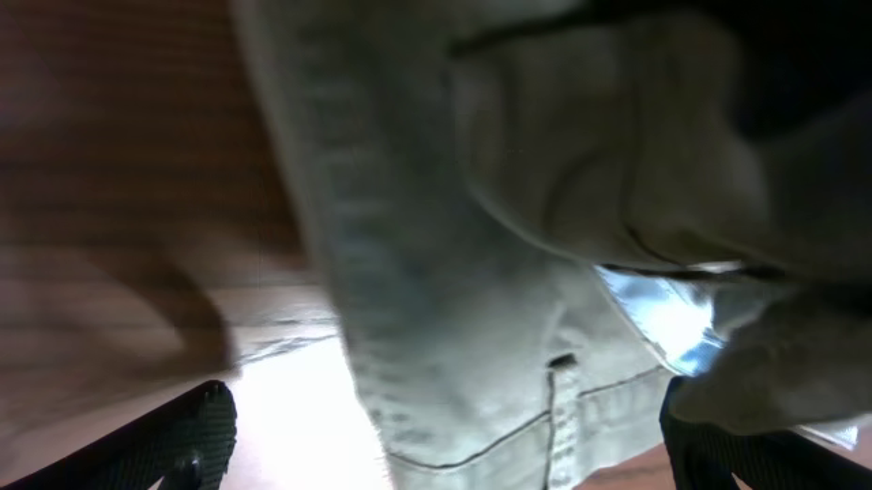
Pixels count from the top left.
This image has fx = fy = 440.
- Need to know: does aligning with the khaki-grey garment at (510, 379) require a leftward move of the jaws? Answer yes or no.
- No
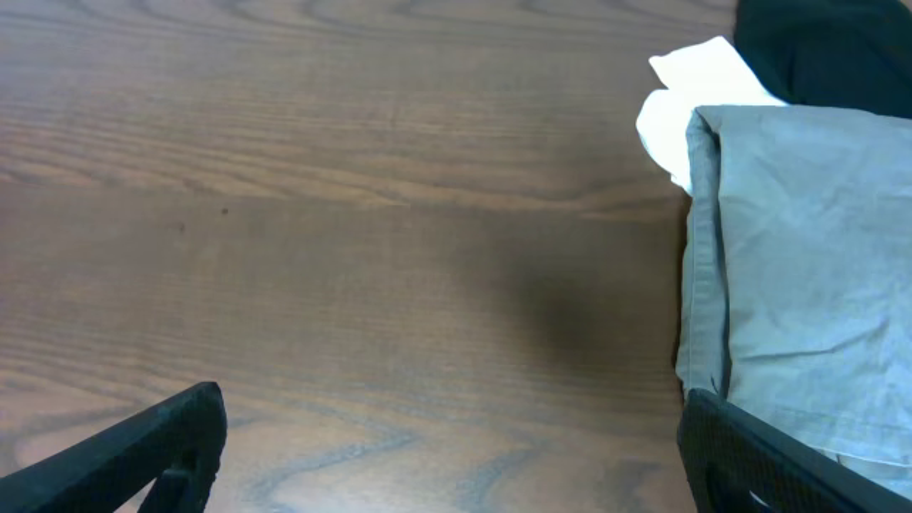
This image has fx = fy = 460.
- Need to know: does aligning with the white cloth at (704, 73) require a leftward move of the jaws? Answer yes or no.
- No
